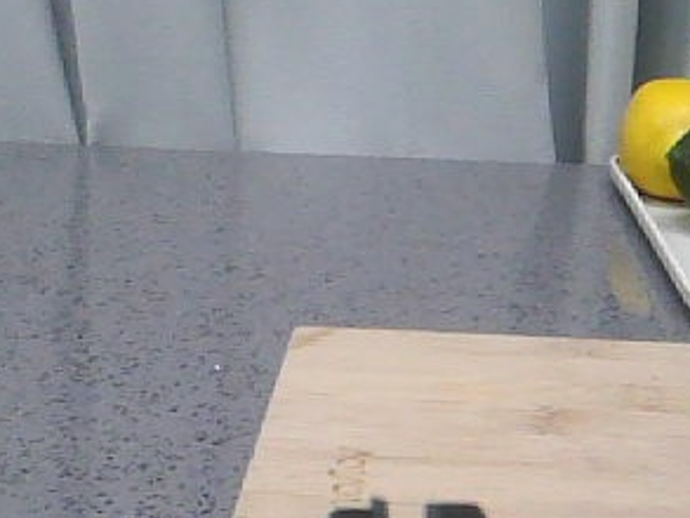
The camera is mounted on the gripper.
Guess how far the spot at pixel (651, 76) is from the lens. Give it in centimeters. roughly 70.7 cm
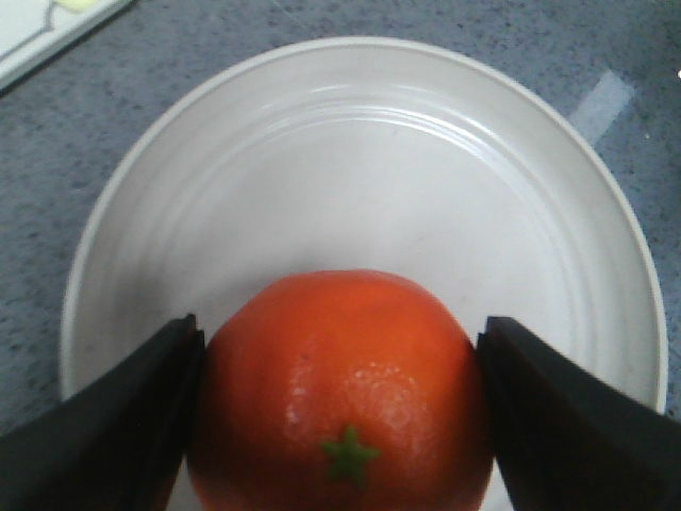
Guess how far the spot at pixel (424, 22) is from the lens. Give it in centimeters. roughly 23.6 cm
